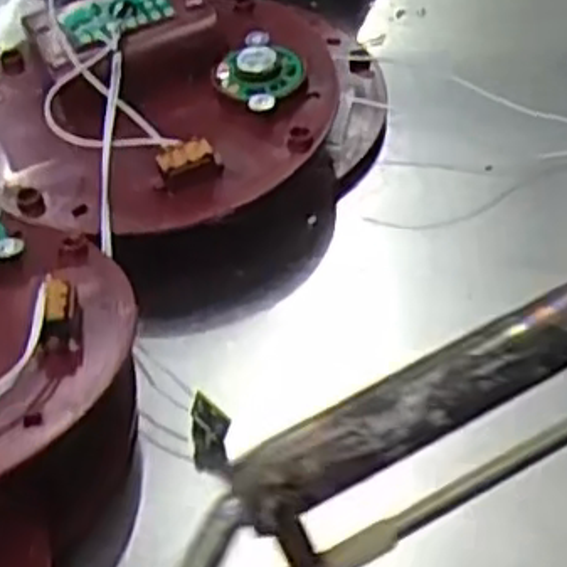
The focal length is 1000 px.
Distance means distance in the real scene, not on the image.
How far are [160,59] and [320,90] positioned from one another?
0.055 m

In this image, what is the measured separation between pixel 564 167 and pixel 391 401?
8.62 inches

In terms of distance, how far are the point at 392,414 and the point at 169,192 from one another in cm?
16.3

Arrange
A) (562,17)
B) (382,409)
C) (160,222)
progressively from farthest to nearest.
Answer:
(562,17) → (160,222) → (382,409)

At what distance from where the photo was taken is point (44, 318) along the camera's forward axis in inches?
9.48

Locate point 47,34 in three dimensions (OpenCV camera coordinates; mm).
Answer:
(-80, -84, 338)

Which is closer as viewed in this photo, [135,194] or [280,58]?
[135,194]

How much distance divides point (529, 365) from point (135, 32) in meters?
0.220

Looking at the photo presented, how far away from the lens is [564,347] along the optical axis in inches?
6.15

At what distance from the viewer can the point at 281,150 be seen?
30.9 centimetres

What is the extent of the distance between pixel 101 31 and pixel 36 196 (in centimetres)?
6.4

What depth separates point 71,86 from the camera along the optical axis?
0.325m

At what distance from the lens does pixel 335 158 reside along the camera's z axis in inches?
13.57

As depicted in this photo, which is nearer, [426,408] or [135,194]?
[426,408]

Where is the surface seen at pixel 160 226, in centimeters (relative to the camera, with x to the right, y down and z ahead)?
(-3.6, -1.7, 29.2)

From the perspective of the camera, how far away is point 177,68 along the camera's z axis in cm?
33.7

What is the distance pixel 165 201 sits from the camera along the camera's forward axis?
0.976ft

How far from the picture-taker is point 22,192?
0.304 m

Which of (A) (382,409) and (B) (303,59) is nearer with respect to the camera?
(A) (382,409)

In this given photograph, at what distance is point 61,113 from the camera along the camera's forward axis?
0.330m

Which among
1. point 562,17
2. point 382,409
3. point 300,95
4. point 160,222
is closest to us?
point 382,409

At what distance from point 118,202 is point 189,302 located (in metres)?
0.040

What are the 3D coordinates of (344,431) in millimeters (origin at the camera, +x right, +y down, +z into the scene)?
(9, 22, 151)
